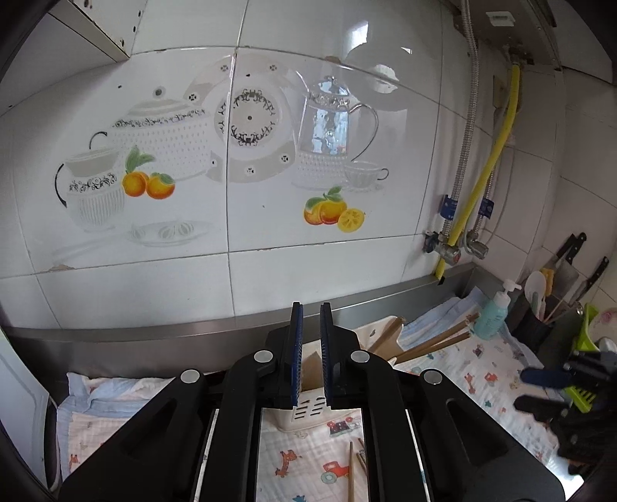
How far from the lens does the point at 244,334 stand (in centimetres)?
32.4

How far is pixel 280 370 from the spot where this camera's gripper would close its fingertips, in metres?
0.056

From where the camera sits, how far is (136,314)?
0.873 feet

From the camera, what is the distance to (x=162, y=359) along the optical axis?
28.4cm

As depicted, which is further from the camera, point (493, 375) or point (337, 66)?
point (493, 375)

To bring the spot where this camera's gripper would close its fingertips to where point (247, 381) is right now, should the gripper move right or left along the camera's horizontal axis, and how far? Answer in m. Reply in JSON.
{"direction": "left", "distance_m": 0.020}

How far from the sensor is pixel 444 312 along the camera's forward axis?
544mm

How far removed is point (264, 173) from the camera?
0.866 ft

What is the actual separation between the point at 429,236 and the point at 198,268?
416 mm

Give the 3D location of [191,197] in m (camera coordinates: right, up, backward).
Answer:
(-0.135, 0.059, -0.239)

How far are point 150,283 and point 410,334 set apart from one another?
1.676 feet

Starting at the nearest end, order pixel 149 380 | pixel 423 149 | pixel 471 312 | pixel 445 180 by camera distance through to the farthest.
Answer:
pixel 149 380 → pixel 423 149 → pixel 445 180 → pixel 471 312

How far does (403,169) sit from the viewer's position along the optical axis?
13.46 inches

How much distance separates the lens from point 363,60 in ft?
0.773

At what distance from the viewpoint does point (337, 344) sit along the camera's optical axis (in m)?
0.088

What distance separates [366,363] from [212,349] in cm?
31.2

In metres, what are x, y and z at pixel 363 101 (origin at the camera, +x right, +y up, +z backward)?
(0.070, 0.197, -0.266)

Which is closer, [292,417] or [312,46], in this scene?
[312,46]

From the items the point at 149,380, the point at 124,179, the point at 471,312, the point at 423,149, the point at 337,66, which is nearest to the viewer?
the point at 124,179

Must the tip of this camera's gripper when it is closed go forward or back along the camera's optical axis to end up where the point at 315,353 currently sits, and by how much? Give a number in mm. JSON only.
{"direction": "forward", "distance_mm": 150}

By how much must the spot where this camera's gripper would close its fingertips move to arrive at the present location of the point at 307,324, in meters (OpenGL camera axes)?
(-0.005, -0.085, -0.239)

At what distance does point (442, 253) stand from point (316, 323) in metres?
0.272

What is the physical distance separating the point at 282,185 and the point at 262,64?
151 millimetres

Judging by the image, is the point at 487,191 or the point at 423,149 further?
the point at 487,191

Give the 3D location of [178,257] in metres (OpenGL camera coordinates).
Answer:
(-0.166, -0.009, -0.263)

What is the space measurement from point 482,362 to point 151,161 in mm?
690

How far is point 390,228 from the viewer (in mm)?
388
